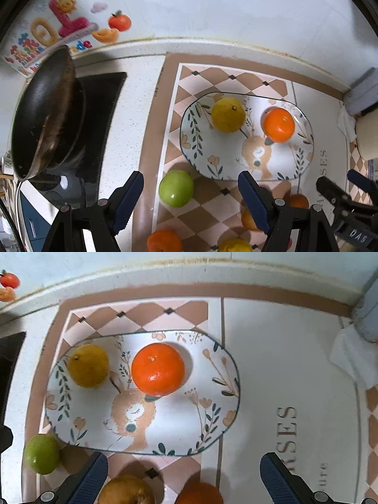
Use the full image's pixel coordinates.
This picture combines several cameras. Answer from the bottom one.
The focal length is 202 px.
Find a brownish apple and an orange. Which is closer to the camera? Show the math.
Brownish apple: pixel (126, 500), depth ≈ 18.8 cm
Orange: pixel (158, 369), depth ≈ 21.7 cm
Compare the depths: 18.8 < 21.7
Answer: brownish apple
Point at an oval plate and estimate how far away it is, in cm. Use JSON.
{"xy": [178, 434], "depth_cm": 24.2}
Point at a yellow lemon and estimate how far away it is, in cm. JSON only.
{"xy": [88, 365], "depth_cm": 22.9}
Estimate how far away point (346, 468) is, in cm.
21.0
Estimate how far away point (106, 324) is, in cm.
30.9
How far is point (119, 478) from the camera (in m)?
0.208
